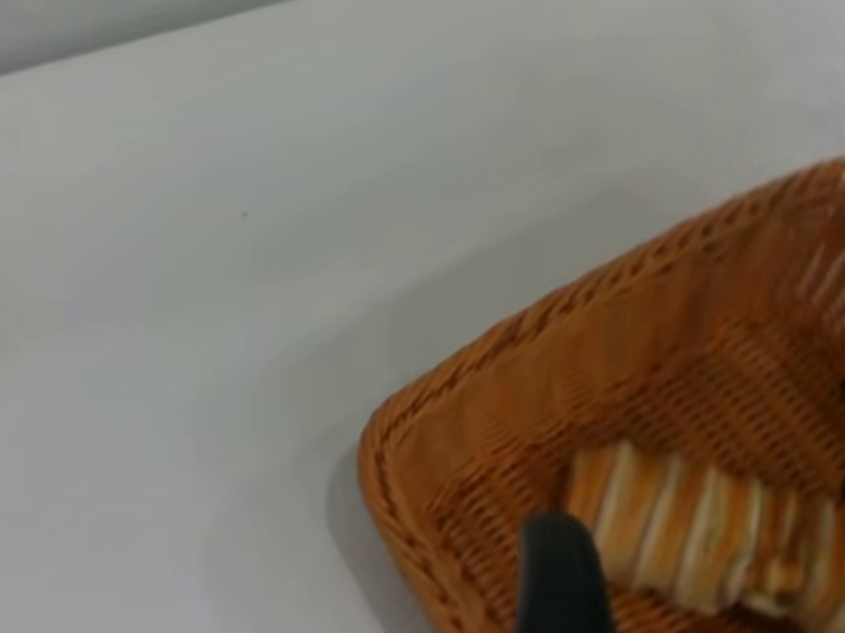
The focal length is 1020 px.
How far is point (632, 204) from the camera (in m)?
0.574
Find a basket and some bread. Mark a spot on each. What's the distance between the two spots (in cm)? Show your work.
Basket: at (433, 490), depth ≈ 47.2 cm
Bread: at (715, 525), depth ≈ 43.6 cm
Offset in the image plane ≈ 11.9 cm
Depth offset = 47.2 − 43.6 = 3.6 cm
Total distance = √(offset in the image plane² + depth offset²) = √(11.9² + 3.6²) = 12.4 cm
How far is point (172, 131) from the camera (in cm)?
55.9
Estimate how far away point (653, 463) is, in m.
0.459
